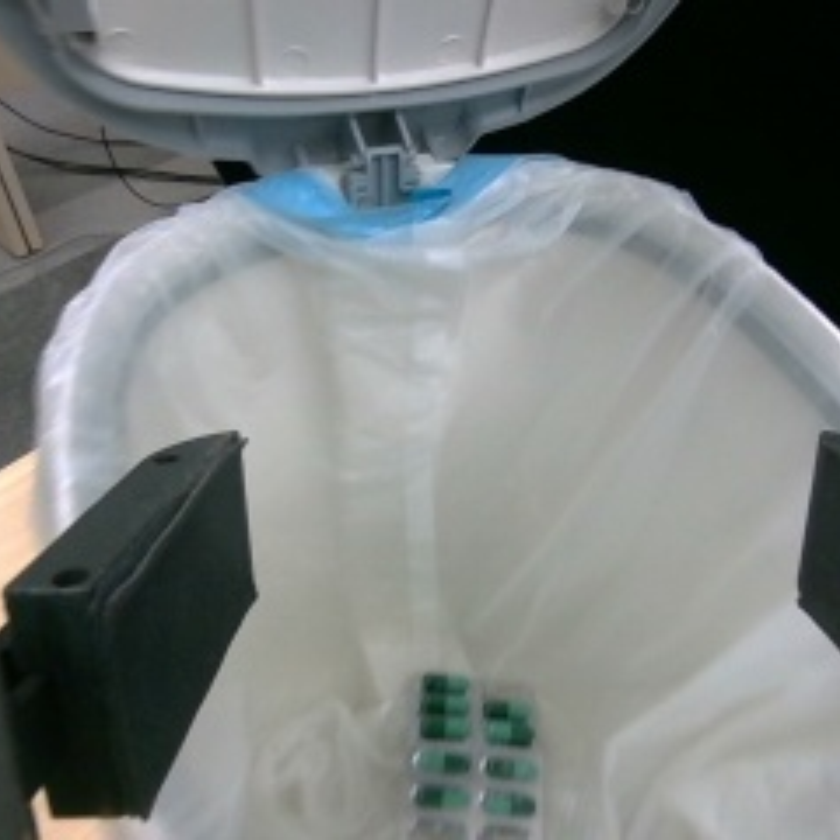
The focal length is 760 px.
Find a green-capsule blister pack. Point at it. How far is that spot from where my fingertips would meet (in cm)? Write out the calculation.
Where the fingertips would meet: pixel (530, 470), depth ≈ 11.4 cm
Green-capsule blister pack: pixel (474, 761), depth ≈ 31.1 cm
Ahead = object depth - fingertip depth = 31.1 - 11.4 = 19.7 cm
Right of the fingertips ≈ -0.6 cm
Down from the fingertips ≈ 13.2 cm
Distance = √(ahead² + right² + down²) = √(19.7² + (-0.6)² + 13.2²) = 23.7 cm
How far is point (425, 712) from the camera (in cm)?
32.3
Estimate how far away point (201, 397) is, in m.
0.228
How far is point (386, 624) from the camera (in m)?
0.325
